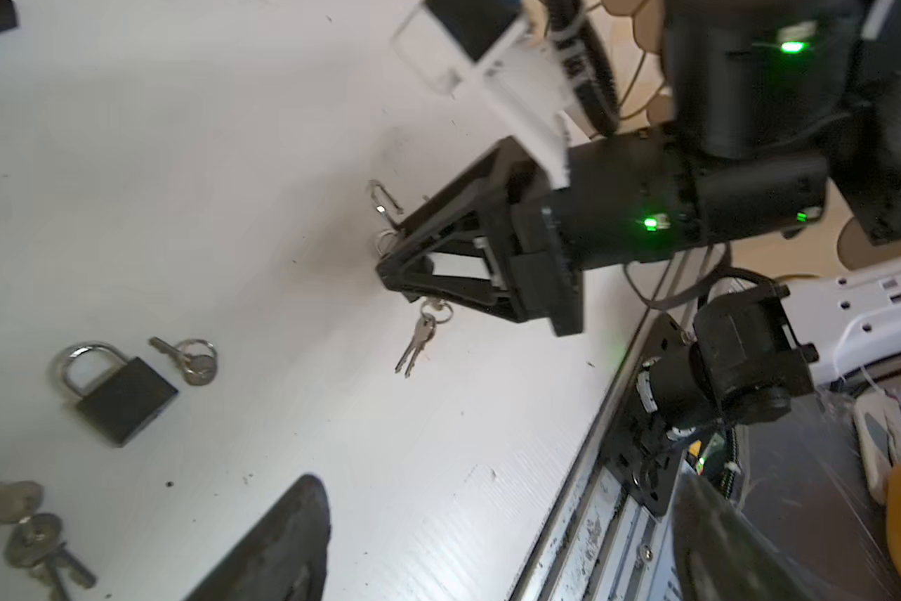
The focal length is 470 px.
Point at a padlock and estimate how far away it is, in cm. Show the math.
Position in the image: (128, 396)
Opposite edges: (71, 347), (149, 421)
Apparent size = sqrt((149 - 71)**2 + (421 - 347)**2) = 108 px
Real size ~ 5.6 cm
Depth = focal length * real size / apparent size = 470 * 5.6 / 108 = 24.4 cm
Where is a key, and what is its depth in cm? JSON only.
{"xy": [423, 334], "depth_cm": 33.8}
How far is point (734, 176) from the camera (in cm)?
18.6
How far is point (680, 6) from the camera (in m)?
0.140
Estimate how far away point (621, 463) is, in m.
0.385
